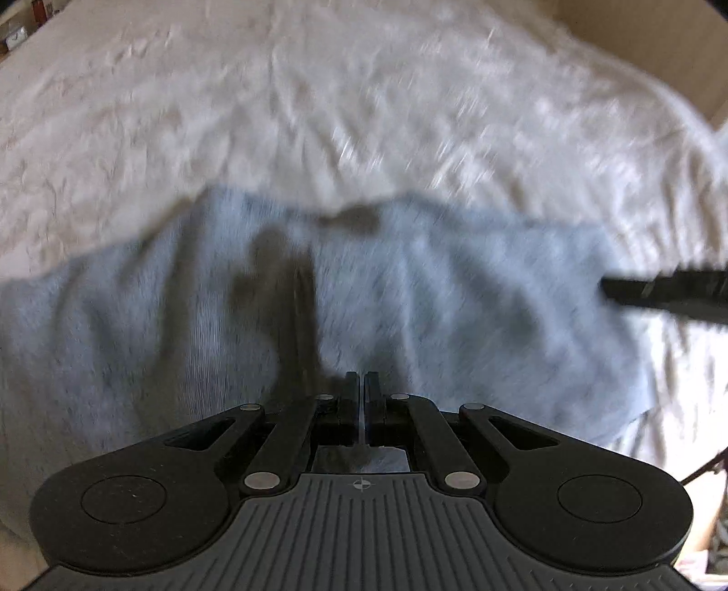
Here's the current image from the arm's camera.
Seen from the camera, the spot at pixel (227, 431) lies at a depth of 77 millimetres.
The depth of the spot at pixel (494, 505) is 52 millimetres.
Relative to the spot at pixel (317, 428), the spot at pixel (92, 401) is further back by 30 millimetres.
The camera sees the spot at pixel (391, 213) at a depth of 188 millimetres.
Measured from the camera, the farther of the spot at pixel (107, 404) and the spot at pixel (222, 472) is the spot at pixel (107, 404).
The estimated distance from the spot at pixel (391, 213) to the spot at pixel (222, 472) is 160 millimetres.
The vector from the spot at pixel (227, 431) to the spot at pixel (92, 401) has a length of 112 millimetres.
